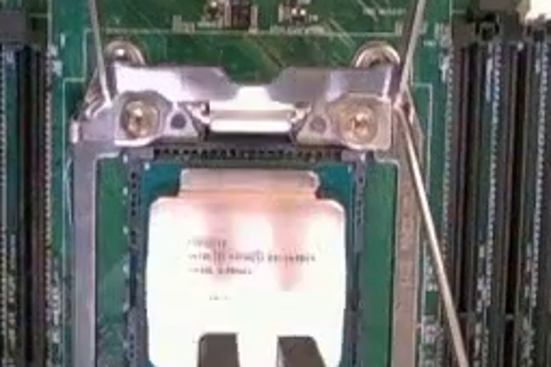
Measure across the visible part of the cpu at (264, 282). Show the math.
True span ~ 4.4 cm
Edges: (143, 282), (346, 282)
Span in pixels = 346 - 143 = 203 px
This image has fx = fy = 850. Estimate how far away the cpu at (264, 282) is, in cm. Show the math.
Depth = focal length * true span / span in pixels = 850 * 4.4 / 203 = 18.4 cm
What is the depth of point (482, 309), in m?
0.187
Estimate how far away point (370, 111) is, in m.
0.181
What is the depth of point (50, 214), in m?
0.192
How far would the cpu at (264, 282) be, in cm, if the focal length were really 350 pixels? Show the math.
Depth = focal length * true span / span in pixels = 350 * 4.4 / 203 = 7.6 cm
